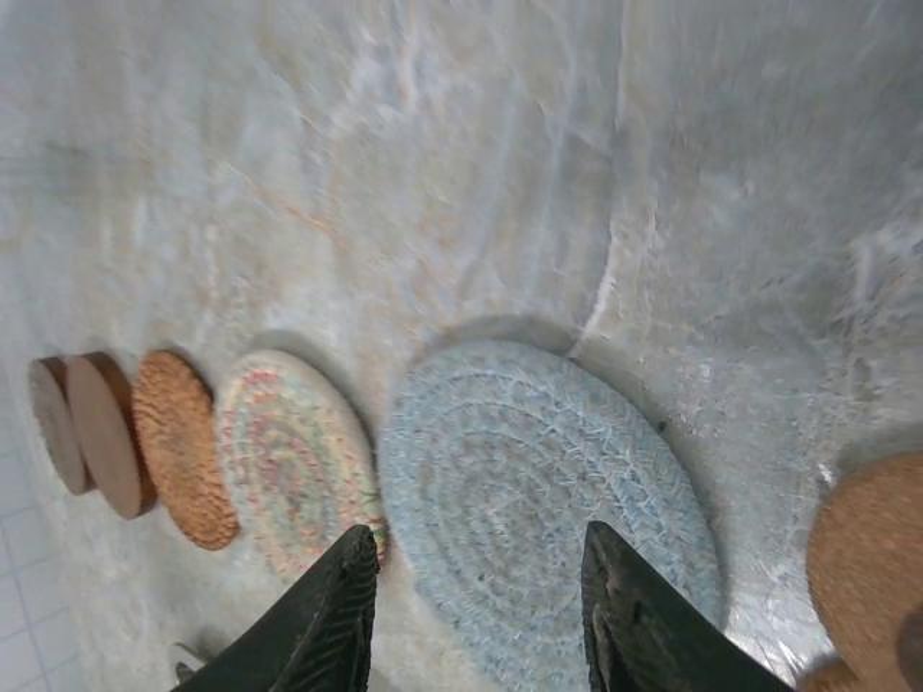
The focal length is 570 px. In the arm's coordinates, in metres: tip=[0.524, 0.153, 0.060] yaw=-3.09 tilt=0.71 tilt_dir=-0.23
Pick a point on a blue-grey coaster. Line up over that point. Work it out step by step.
Blue-grey coaster: pixel (548, 505)
Where the gripper would land: (601, 459)
Error right in the picture ≈ -0.014 m
Error up in the picture ≈ -0.016 m
Picture right, in the arm's axes = (cos(yaw), sin(yaw)) = (cos(-3.09), sin(-3.09)) = (-0.999, -0.052)
Picture up, in the arm's axes = (-sin(yaw), cos(yaw)) = (0.052, -0.999)
Move = error right × picture right + error up × picture up = -0.014 × (-0.999, -0.052) + (-0.016) × (0.052, -0.999) = (0.013, 0.017) m
Target = tip + move = (0.524, 0.153) + (0.013, 0.017) = (0.537, 0.170) m
Distance to move = √(0.013² + 0.017²) = 0.021 m
Already lined up (within 0.02 m)? 0.021 ≥ 0.02, so no
